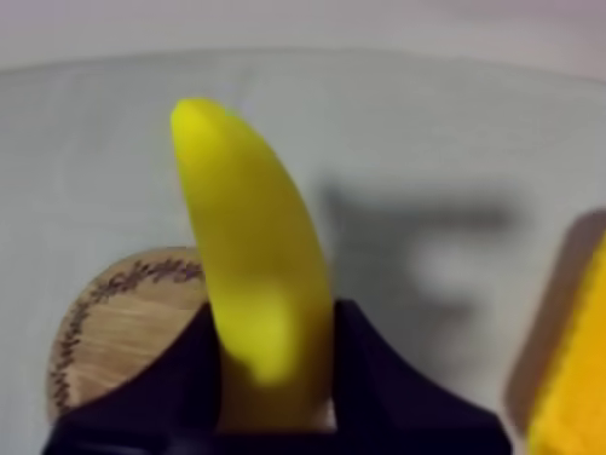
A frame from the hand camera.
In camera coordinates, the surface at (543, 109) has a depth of 391 millimeters.
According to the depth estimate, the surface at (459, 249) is 385 millimeters from the camera.
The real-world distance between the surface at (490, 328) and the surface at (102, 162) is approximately 429 millimeters.
